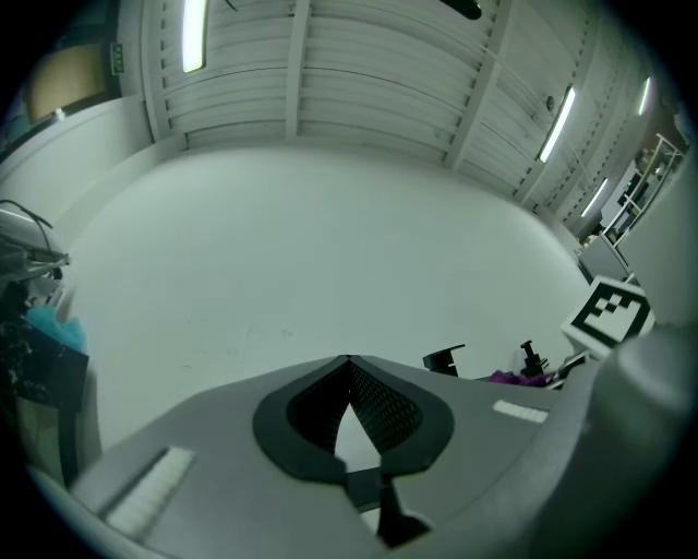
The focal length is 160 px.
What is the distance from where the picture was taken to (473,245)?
635 mm

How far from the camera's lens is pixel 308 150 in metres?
1.080

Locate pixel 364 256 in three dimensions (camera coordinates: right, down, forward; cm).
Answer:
(4.3, -5.9, 45.9)

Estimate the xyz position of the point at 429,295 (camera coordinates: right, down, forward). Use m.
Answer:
(0.213, 0.049, 0.413)

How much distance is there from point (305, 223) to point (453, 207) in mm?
874

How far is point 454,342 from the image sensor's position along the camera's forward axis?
1.112ft

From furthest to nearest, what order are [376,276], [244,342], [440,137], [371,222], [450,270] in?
[440,137]
[371,222]
[450,270]
[376,276]
[244,342]

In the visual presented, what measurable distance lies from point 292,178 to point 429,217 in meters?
0.671

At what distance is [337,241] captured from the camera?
47.6cm

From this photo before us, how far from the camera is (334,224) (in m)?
0.525

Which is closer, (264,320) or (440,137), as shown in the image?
(264,320)

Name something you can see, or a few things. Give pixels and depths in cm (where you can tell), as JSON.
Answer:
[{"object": "faucet", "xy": [444, 359], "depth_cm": 23.6}, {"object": "cloth", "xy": [518, 378]}]

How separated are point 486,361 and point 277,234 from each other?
668 millimetres

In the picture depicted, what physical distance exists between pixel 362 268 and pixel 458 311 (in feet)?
0.951

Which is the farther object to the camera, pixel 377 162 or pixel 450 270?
pixel 377 162

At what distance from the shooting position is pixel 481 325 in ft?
1.244

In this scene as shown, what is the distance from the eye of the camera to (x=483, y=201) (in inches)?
47.37

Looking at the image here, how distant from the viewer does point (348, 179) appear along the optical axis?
2.605ft
